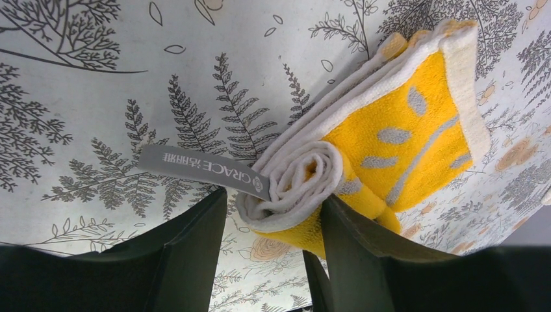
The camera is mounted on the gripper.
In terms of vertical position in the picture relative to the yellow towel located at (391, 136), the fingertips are further down.
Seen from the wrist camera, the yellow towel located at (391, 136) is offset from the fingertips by 6.3 centimetres to the right.
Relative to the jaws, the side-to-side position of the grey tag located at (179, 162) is 3.8 centimetres to the left.
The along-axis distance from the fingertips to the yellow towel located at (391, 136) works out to 2.2 centimetres.
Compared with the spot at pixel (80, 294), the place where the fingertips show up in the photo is higher.
